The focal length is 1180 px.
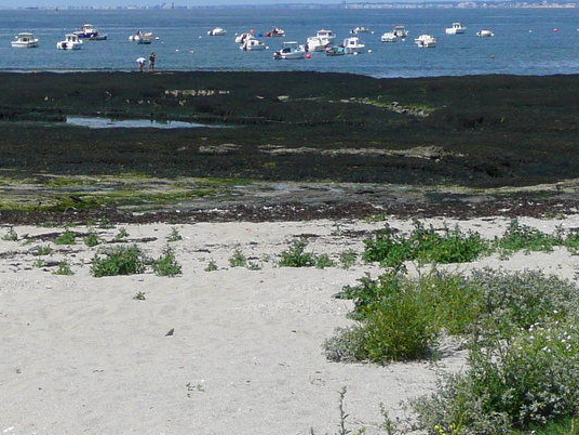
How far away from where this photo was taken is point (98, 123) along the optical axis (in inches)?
1735

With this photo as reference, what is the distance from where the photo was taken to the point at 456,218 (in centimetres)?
2094

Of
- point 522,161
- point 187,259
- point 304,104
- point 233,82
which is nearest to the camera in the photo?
point 187,259

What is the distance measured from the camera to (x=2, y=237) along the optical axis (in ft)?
57.8

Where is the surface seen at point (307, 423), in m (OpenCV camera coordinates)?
(0.10, 1.32, 7.74)

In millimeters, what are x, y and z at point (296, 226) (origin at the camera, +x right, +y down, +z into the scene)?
(94, 146, 19669)

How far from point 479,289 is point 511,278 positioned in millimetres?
333

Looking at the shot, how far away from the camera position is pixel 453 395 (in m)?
7.73

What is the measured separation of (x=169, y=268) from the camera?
13586mm

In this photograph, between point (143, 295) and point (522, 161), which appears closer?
point (143, 295)

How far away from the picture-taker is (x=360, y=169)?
29.6 meters

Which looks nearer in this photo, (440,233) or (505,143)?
(440,233)

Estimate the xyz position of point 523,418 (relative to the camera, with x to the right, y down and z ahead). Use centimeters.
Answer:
(142, 123, 761)

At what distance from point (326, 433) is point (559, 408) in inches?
59.6

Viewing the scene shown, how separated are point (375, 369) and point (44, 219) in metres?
12.5

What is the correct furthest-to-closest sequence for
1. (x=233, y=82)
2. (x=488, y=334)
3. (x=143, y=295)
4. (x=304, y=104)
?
(x=233, y=82) → (x=304, y=104) → (x=143, y=295) → (x=488, y=334)

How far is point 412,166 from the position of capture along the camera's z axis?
3037 cm

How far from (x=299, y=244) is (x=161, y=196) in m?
9.68

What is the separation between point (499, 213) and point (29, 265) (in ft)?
32.5

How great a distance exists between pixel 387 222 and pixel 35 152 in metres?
15.0

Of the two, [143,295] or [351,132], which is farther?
[351,132]

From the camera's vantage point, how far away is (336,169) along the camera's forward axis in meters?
29.7

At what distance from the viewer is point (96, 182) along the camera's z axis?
90.6 ft
